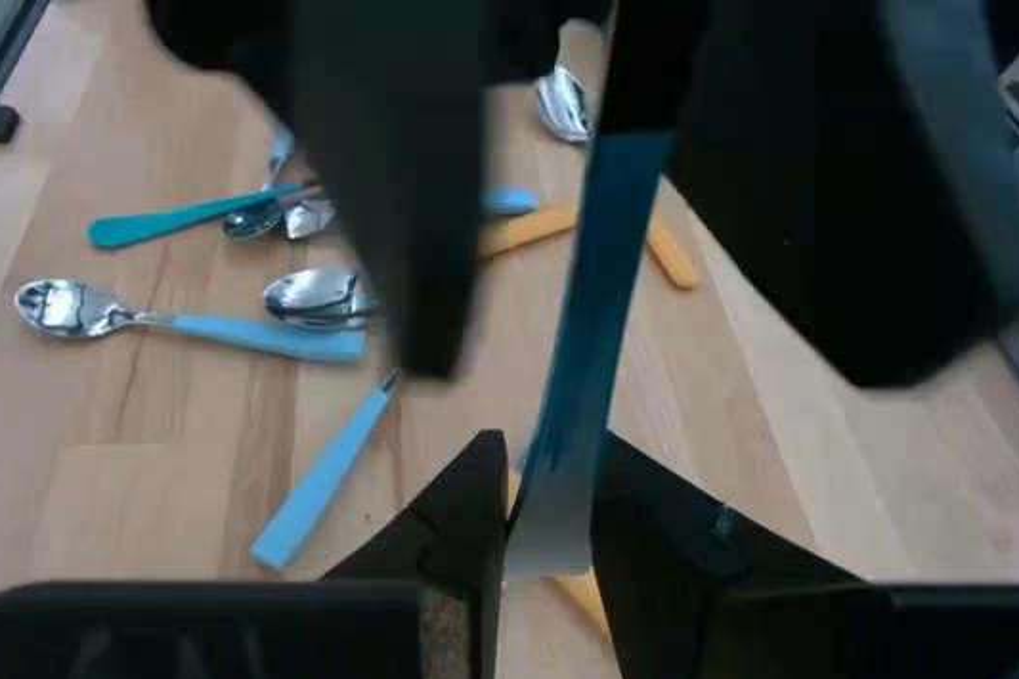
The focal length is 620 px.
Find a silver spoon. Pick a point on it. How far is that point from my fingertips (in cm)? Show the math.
Where the fingertips would meet: at (543, 452), depth ≈ 10.9 cm
Silver spoon: at (561, 92), depth ≈ 41.2 cm
Forward = object depth − fingertip depth = 41.2 − 10.9 = 30.3 cm
Right of the fingertips ≈ 4.1 cm
Down from the fingertips ≈ -18.8 cm
Straight-line distance = √(forward² + right² + down²) = √(30.3² + 4.1² + (-18.8)²) = 35.9 cm
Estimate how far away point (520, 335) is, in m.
0.32
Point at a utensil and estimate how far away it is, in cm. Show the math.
Position in the image: (64, 306)
Opposite edges: (15, 304), (362, 335)
Span in the image = √((362 − 15)² + (335 − 304)²) = 348 px
Real span ≈ 15.5 cm
Depth = focal length × real span ÷ span in the image = 620 × 15.5 ÷ 348 = 27.6 cm
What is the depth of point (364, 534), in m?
0.25
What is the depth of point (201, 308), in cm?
30.1
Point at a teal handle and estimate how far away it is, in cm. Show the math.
Position in the image: (335, 347)
Opposite edges: (174, 329), (362, 348)
Span in the image = √((362 − 174)² + (348 − 329)²) = 189 px
Real span ≈ 8.9 cm
Depth = focal length × real span ÷ span in the image = 620 × 8.9 ÷ 189 = 29.2 cm
